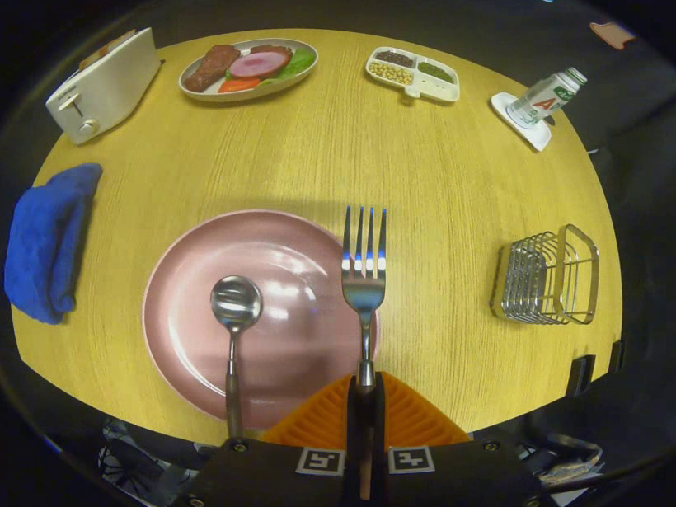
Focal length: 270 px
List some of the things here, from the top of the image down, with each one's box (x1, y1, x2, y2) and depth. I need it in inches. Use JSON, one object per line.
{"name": "white divided tray", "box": [364, 46, 460, 102], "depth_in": 12.4}
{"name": "white coaster", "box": [491, 92, 552, 151], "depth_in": 14.8}
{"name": "pink plate", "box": [143, 210, 361, 429], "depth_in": 8.4}
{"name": "metal wire basket", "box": [491, 224, 599, 325], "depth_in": 11.4}
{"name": "metal spoon", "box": [210, 275, 262, 439], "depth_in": 7.6}

